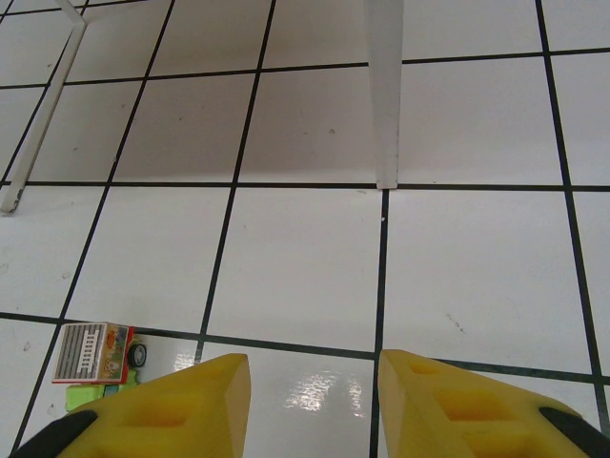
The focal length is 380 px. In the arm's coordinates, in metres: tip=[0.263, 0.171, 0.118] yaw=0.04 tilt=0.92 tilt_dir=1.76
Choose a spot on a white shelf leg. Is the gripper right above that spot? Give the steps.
White shelf leg: at (384, 13)
Going straight down, the gripper lands at: (355, 391)
Error right in the picture: about 0.029 m
Error up in the picture: about 0.104 m
Picture right, in the arm's axes = (cos(yaw), sin(yaw)) = (cos(0.04), sin(0.04)) = (0.999, 0.040)
Picture up, in the arm's axes = (-sin(yaw), cos(yaw)) = (-0.040, 0.999)
Move = error right * picture right + error up * picture up = 0.029 * (0.999, 0.040) + 0.104 * (-0.040, 0.999) = (0.025, 0.105) m
New position = tip + move = (0.263, 0.171) + (0.025, 0.105) = (0.288, 0.276) m
Length of the move = sqrt(0.025^2 + 0.105^2) = 0.108 m
Lined up (within 0.02 m)? 0.108 >= 0.02, so no
